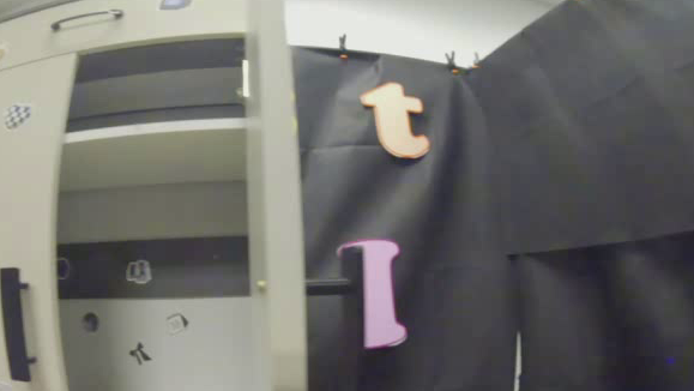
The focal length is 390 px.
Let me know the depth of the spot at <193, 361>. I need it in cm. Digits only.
57.1
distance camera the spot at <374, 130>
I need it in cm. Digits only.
109.9
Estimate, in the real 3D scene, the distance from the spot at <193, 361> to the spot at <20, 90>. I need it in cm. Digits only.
58.2
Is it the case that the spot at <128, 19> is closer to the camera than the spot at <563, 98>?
yep
